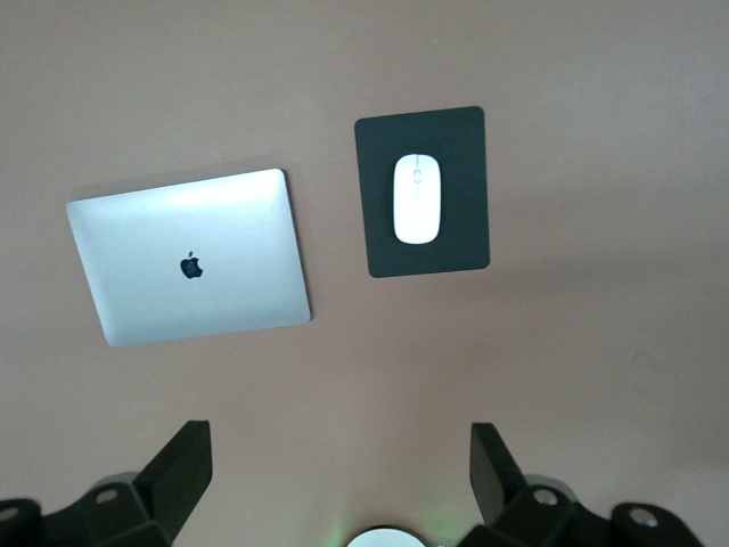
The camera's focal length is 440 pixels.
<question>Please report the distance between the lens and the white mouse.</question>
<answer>54.7cm</answer>
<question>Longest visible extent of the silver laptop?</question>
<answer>30.4cm</answer>
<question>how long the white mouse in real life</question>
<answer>11.1cm</answer>
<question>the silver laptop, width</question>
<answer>21.1cm</answer>
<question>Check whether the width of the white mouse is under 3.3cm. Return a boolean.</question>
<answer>False</answer>
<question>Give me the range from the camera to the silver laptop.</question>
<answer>60.2cm</answer>
